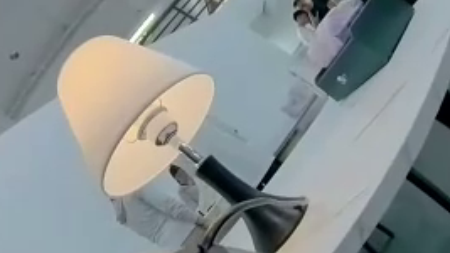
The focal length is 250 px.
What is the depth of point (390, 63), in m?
0.348
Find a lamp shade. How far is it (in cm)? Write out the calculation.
Pixel: (113, 88)
Edge pixels: (93, 172), (154, 51)
Size in the image = √((154 − 93)² + (172 − 51)²) = 136 px
Physical size ≈ 15.8 cm
Depth = focal length × physical size ÷ size in the image = 250 × 15.8 ÷ 136 = 29.0 cm
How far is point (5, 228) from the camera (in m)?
2.348
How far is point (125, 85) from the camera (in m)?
0.273
